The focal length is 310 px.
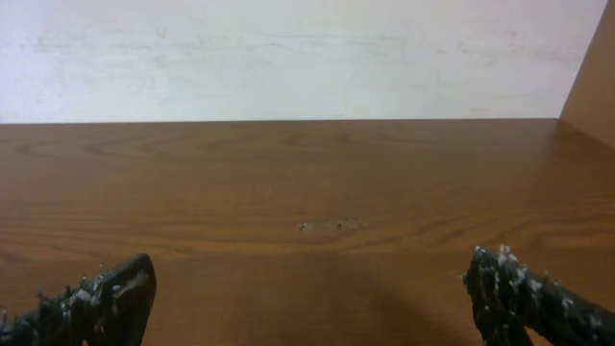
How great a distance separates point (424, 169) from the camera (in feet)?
1.534

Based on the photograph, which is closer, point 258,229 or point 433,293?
point 433,293

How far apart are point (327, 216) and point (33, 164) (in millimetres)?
452

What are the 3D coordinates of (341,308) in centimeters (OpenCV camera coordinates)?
(3.2, 11.9, 27.1)

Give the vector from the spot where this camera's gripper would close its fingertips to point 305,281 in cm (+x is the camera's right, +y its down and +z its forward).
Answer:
(0.1, 6.9, 20.0)

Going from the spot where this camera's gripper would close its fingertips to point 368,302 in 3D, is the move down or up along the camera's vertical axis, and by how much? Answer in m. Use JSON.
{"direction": "down", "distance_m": 0.081}

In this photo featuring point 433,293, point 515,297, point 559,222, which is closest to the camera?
point 515,297

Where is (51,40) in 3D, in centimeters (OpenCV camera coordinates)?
(-42.6, -22.0, 52.0)

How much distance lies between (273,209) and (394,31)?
0.375 metres

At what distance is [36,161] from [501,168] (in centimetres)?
71.0

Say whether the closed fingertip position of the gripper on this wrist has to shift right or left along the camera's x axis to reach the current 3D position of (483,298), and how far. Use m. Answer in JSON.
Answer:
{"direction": "right", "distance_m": 0.050}

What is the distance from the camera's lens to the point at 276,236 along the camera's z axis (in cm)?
34.4

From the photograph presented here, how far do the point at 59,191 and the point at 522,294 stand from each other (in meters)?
0.505

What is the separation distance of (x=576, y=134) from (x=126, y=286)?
2.485ft

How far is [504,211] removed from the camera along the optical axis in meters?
0.386

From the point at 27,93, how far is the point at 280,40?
0.471 m

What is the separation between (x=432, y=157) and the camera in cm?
49.9

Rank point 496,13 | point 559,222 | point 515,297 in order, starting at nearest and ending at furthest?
1. point 515,297
2. point 559,222
3. point 496,13

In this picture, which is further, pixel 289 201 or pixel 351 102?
pixel 351 102

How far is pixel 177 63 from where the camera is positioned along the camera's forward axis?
546 mm

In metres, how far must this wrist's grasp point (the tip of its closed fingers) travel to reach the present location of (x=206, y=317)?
0.206

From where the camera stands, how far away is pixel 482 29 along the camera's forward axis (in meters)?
0.536

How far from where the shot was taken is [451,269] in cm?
30.8

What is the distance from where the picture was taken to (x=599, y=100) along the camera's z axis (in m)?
0.552

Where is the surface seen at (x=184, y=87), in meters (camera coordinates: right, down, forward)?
(-0.220, -0.152, 0.567)

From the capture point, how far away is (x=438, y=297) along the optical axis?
0.281 metres

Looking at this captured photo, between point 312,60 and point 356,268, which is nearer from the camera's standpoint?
point 356,268
